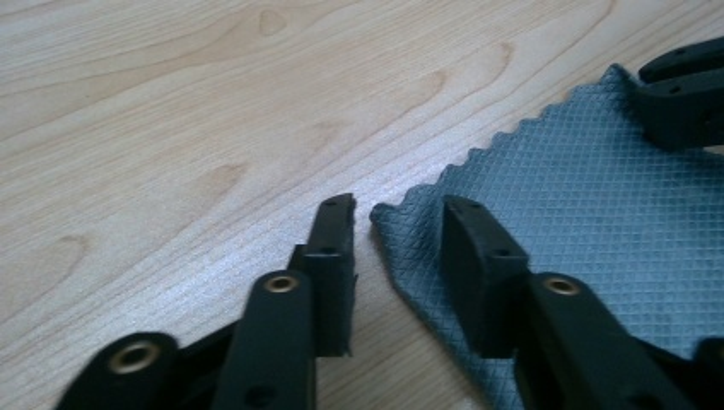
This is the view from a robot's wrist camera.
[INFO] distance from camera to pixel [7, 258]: 4.2 inches
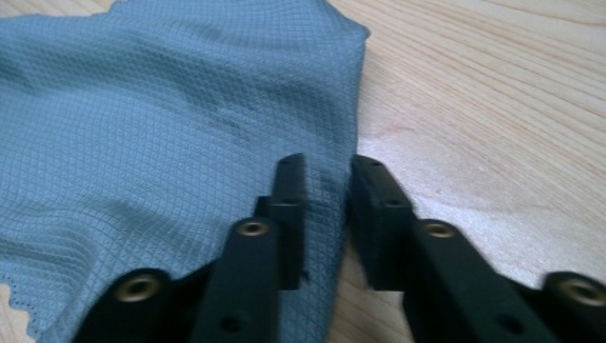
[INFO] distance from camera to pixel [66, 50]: 5.0 inches
